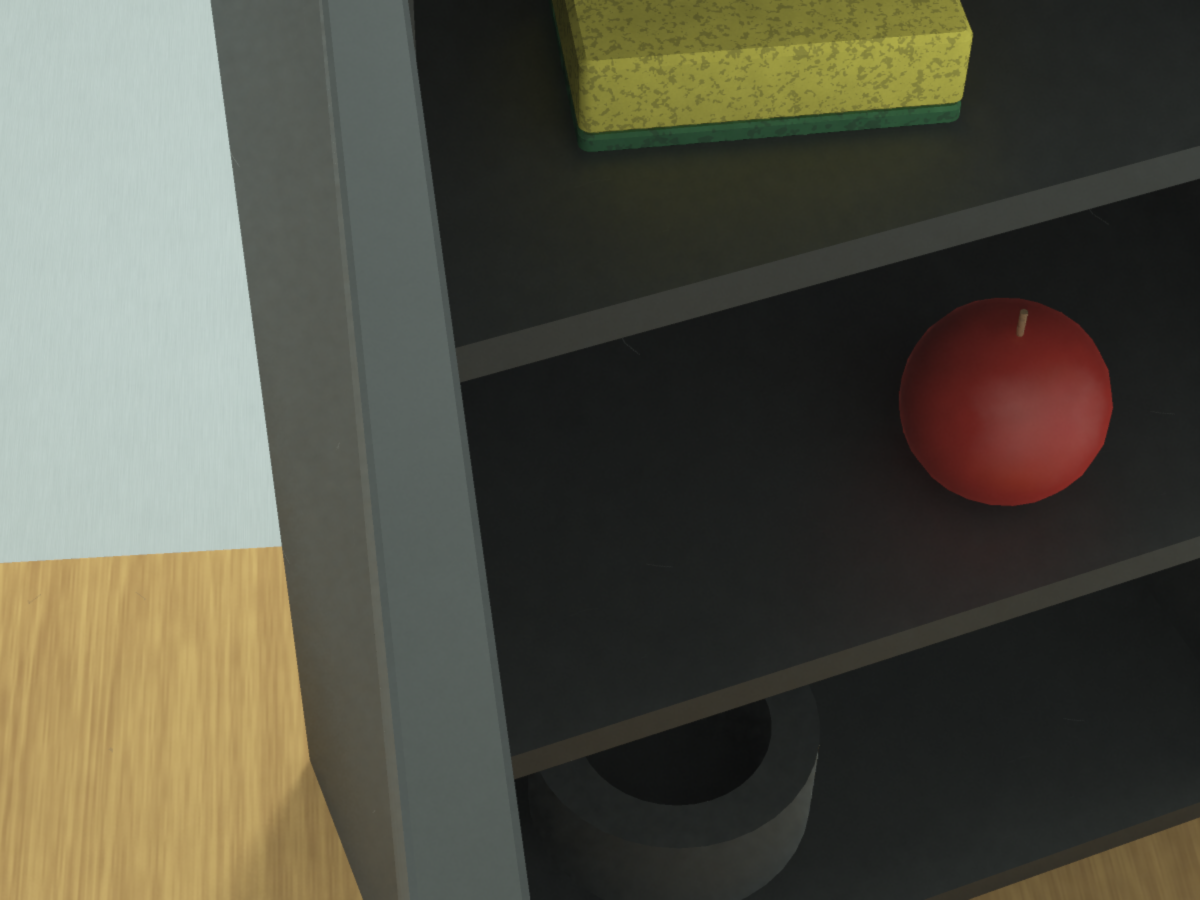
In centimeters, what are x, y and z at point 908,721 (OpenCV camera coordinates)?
(12.7, 11.2, 98.5)

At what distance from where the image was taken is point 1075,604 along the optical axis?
1027 mm

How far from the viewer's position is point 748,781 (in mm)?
907

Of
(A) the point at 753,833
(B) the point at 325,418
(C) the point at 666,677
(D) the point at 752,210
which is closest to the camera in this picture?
(D) the point at 752,210

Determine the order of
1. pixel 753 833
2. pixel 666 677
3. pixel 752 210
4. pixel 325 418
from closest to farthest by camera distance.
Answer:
pixel 752 210
pixel 325 418
pixel 666 677
pixel 753 833

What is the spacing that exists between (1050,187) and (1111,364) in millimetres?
230

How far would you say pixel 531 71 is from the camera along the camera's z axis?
0.671 meters

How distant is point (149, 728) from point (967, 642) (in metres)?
0.346

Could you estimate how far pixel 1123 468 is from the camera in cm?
82.8

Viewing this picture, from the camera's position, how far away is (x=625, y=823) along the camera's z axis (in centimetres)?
89.4

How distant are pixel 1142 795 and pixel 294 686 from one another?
0.353 meters

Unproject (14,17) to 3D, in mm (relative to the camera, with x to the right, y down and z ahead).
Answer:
(-608, -449, 2475)

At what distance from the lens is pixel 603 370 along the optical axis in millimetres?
854

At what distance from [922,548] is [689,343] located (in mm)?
121

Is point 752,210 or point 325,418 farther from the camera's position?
point 325,418

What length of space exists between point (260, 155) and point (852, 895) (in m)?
0.408

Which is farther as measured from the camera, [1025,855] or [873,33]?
[1025,855]

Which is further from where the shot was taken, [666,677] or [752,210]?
[666,677]

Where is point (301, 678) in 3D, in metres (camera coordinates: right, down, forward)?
(-0.117, 0.089, 0.932)

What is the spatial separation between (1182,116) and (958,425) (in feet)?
0.485

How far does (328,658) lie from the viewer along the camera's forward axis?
84.0 cm

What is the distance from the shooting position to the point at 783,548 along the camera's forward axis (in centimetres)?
80.1

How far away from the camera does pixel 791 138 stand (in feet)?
2.146
